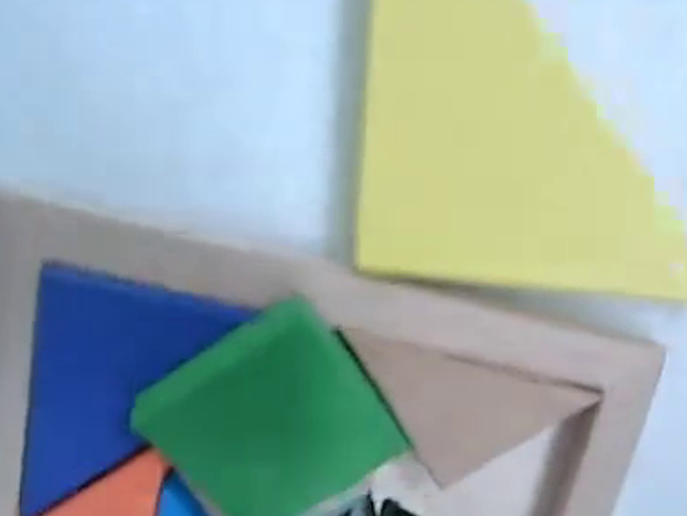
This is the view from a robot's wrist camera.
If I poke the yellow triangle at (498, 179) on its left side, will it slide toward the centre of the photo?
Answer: no
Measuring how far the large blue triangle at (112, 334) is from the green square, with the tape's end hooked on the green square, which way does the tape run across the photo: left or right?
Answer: left
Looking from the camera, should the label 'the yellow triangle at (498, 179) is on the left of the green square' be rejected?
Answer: yes
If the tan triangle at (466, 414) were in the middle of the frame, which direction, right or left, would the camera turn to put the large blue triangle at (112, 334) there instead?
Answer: left
